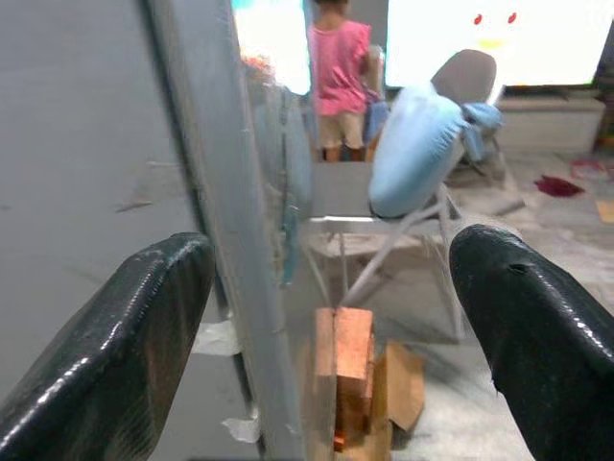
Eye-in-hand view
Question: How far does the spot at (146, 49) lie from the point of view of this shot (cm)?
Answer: Depth: 18.5cm.

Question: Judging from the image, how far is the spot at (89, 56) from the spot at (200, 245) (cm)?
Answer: Around 15.0cm, point to point.

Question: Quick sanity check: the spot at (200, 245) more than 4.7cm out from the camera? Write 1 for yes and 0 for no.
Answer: 1

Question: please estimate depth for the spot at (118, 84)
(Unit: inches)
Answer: It's about 7.6in away.

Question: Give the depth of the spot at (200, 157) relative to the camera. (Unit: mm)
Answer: The spot at (200, 157) sits about 213mm away.

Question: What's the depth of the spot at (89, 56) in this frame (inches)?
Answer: Close to 7.3in.

